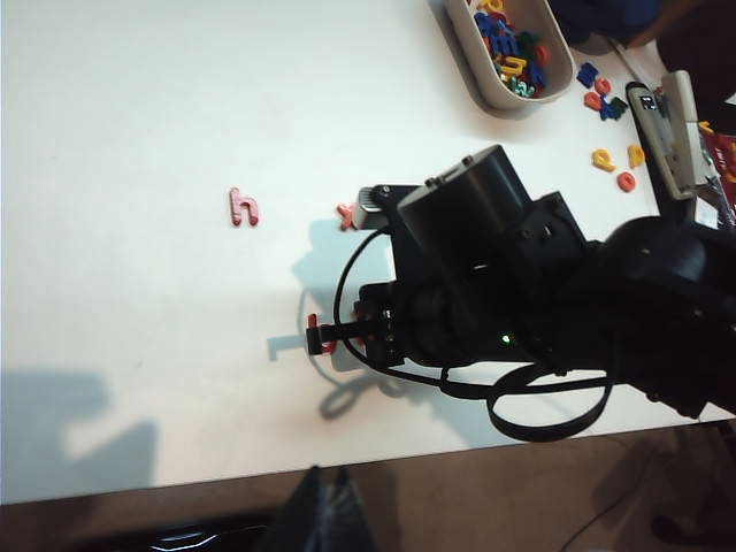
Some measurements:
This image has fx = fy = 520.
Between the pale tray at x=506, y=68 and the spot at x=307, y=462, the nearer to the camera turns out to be the spot at x=307, y=462.
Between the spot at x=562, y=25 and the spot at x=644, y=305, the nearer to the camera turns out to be the spot at x=644, y=305.
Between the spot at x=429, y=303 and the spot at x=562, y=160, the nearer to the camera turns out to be the spot at x=429, y=303.
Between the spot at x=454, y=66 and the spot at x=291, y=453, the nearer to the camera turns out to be the spot at x=291, y=453.
